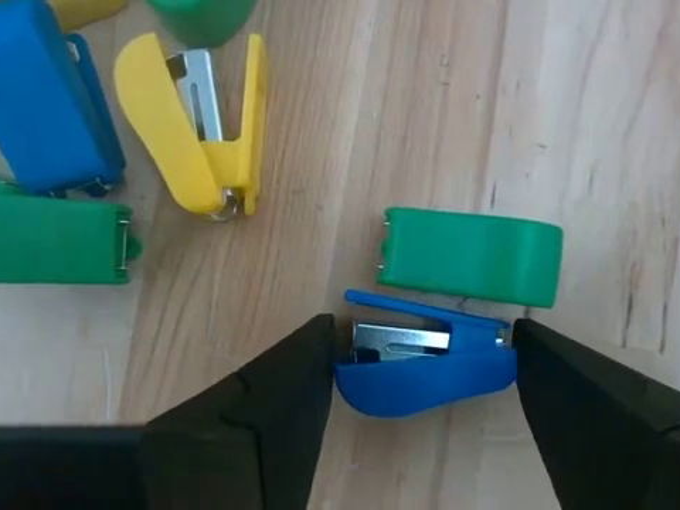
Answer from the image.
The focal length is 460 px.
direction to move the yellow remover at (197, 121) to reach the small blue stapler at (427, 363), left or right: right
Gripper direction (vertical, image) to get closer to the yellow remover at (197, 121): up.
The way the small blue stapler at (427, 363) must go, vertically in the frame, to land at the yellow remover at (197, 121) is up.
